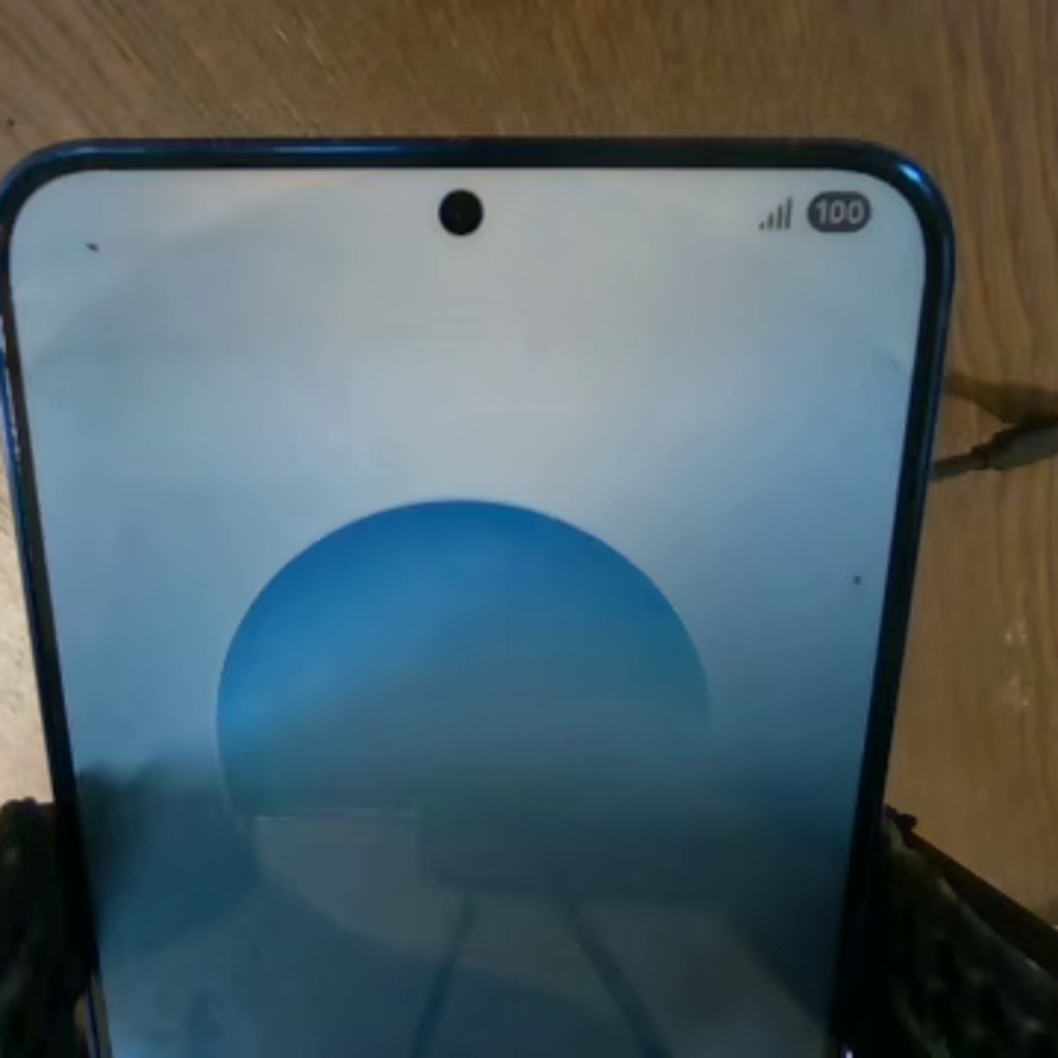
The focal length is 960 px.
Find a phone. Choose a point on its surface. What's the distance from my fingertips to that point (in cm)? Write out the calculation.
Where the fingertips would meet: at (477, 869), depth ≈ 9.5 cm
Phone: at (468, 401), depth ≈ 7.5 cm
Ahead = object depth − fingertip depth = 7.5 − 9.5 = -2.0 cm
Right of the fingertips ≈ 0.0 cm
Down from the fingertips ≈ -4.4 cm
Total distance = √(ahead² + right² + down²) = √((-2.0)² + 0.0² + (-4.4)²) = 4.8 cm
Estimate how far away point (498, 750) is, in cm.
8.3
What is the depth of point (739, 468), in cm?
7.5
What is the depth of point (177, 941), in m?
0.090
